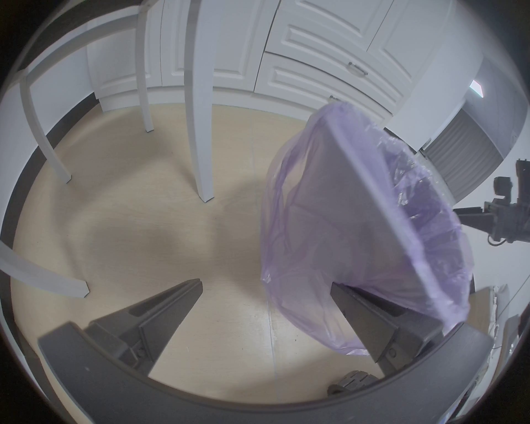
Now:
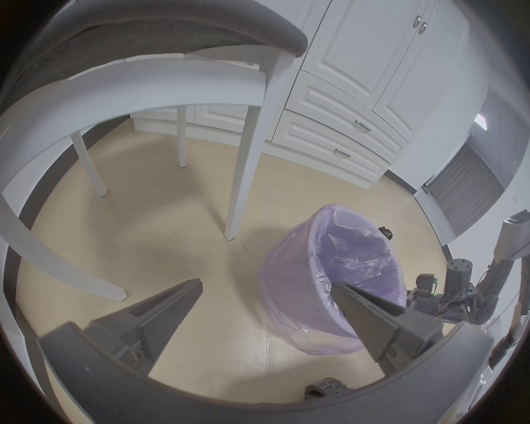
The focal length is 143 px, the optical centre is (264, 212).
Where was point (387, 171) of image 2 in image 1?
[385, 127]
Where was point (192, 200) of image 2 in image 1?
[159, 162]
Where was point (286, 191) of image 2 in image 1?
[277, 142]
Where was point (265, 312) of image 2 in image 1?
[264, 294]
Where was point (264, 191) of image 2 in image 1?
[250, 143]
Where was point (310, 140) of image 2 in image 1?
[299, 86]
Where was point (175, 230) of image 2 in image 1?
[137, 200]
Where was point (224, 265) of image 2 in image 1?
[200, 235]
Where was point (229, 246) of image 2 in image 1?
[207, 209]
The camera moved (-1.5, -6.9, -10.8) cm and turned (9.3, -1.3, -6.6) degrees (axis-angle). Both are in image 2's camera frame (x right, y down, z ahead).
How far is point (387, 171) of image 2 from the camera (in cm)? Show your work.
In image 1: (385, 127)
Lens distortion: too large to triangulate
Depth by eye ≈ 137.7 cm
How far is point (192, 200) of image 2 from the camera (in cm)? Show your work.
In image 1: (159, 162)
Lens distortion: too large to triangulate
Depth by eye ≈ 44.9 cm
